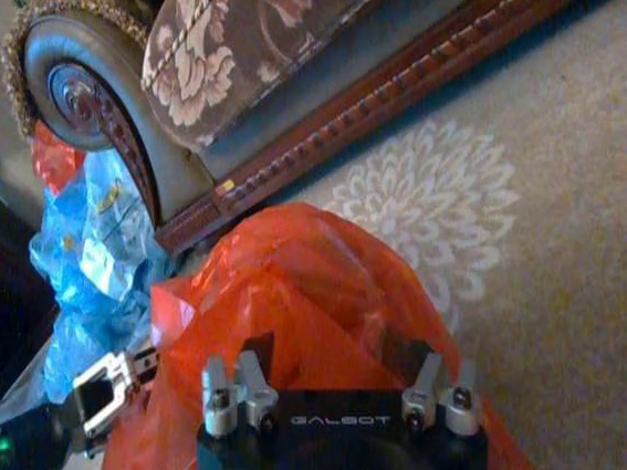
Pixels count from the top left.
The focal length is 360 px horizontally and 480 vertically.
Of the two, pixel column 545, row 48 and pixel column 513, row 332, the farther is pixel column 545, row 48.
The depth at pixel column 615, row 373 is 37.6 cm.
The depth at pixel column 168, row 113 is 73.3 cm.
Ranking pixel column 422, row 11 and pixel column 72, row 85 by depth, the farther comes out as pixel column 72, row 85.
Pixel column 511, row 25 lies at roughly 61.7 cm from the camera.
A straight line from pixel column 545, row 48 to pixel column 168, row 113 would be 74.4 cm long.
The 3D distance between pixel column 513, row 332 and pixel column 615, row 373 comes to 10.3 cm.
